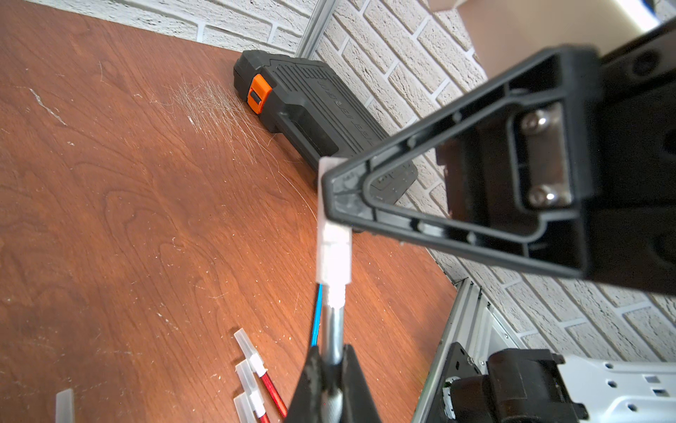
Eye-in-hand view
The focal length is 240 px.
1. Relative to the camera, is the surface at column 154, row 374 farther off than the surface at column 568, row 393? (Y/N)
N
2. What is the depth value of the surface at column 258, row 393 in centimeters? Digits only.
22.5
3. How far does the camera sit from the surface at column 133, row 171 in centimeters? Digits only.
27.0
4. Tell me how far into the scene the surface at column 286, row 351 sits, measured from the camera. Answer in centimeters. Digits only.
26.4
